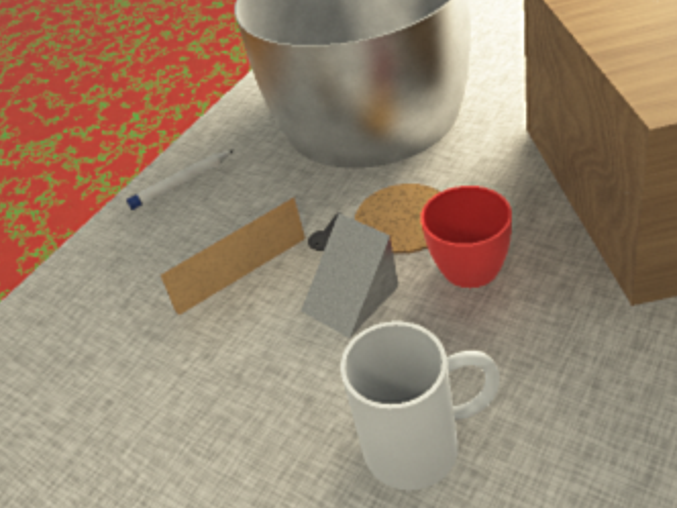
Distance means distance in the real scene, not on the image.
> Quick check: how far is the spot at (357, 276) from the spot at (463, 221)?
roughly 11.5 centimetres
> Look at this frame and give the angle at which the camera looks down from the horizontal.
roughly 44 deg
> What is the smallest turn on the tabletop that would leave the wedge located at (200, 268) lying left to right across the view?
roughly 35 deg
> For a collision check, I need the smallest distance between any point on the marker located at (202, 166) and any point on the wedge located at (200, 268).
roughly 16.4 centimetres
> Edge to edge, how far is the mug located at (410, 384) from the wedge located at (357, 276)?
roughly 8.0 centimetres
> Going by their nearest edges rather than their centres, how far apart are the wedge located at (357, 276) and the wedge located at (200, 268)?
roughly 6.0 centimetres
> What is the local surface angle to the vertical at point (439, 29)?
roughly 1 deg
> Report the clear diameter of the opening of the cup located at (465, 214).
roughly 7.1 centimetres
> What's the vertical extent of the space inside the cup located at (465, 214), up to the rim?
roughly 6.3 centimetres
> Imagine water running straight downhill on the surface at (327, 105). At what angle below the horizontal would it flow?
roughly 86 deg
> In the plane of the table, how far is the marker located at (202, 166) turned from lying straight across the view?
roughly 33 deg
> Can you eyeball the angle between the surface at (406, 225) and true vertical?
roughly 90 deg
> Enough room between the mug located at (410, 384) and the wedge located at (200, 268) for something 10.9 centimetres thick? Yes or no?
yes
